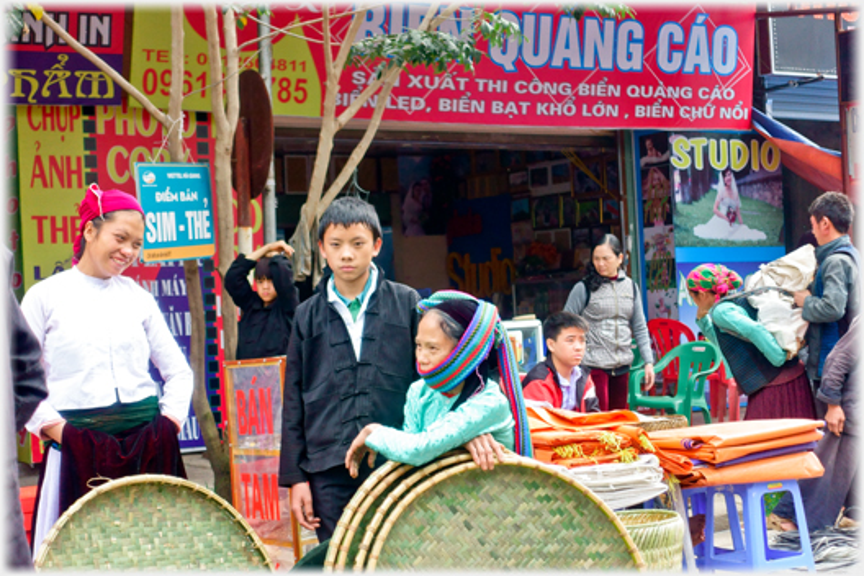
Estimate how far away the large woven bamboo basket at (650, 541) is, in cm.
314.8
